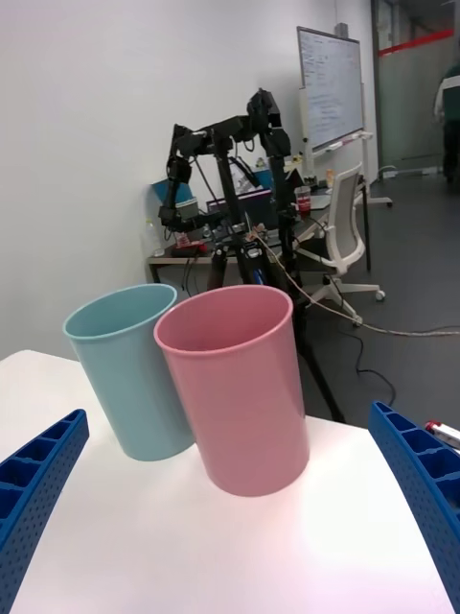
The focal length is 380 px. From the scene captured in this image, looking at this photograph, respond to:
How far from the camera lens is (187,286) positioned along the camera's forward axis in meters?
2.345

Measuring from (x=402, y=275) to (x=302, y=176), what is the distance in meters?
1.123

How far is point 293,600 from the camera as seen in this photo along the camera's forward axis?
1.167 feet

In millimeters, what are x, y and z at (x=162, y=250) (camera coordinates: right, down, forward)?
(-358, -334, 2132)

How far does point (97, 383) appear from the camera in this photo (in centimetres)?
51.3

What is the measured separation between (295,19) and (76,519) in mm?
4204

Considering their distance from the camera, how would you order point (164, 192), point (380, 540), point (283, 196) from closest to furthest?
point (380, 540)
point (283, 196)
point (164, 192)

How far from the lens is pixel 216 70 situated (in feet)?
8.158

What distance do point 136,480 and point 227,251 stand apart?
642mm

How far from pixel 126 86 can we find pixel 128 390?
1.901 metres

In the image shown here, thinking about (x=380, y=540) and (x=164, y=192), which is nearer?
(x=380, y=540)

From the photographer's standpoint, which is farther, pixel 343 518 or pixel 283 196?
pixel 283 196

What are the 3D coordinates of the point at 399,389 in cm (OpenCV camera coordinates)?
(81.2, 37.0, 175.7)

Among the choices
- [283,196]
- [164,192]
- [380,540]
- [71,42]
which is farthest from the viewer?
[164,192]

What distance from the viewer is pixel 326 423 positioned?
55.4 cm

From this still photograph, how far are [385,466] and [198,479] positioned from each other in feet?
0.796

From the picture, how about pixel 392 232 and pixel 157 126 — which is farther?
pixel 392 232

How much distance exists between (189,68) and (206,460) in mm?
2445

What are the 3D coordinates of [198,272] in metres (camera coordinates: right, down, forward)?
(-0.177, -0.242, 2.469)

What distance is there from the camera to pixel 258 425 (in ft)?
1.365

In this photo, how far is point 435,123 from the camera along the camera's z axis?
5.493 metres

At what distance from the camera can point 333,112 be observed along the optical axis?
11.452ft

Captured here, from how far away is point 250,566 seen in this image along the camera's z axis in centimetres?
39.2
